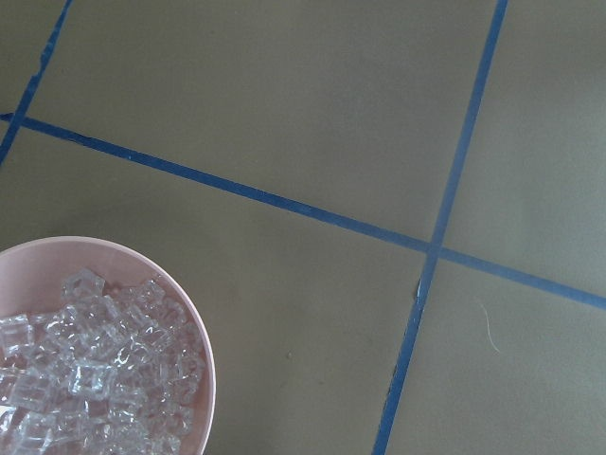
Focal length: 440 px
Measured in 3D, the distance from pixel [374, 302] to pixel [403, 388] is 3.0 inches.
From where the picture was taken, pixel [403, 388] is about 14.7 inches away.
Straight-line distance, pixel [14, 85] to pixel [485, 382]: 20.0 inches.
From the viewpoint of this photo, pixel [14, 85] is 16.2 inches away.
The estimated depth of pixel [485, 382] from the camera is 14.8 inches.
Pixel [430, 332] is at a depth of 15.0 inches.
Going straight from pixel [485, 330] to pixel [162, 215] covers 11.9 inches.
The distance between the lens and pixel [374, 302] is 15.1 inches.
